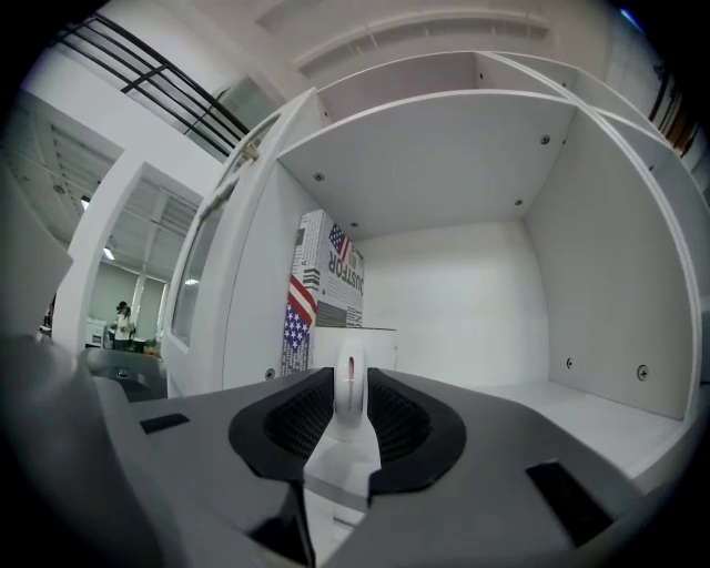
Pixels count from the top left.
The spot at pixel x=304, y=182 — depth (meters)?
0.229m
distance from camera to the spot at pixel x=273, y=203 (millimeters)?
186mm
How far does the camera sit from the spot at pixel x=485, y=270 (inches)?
10.2in
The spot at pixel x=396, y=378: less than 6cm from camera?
No
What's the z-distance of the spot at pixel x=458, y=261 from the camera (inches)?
11.1in
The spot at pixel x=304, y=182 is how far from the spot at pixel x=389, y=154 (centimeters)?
13.2cm
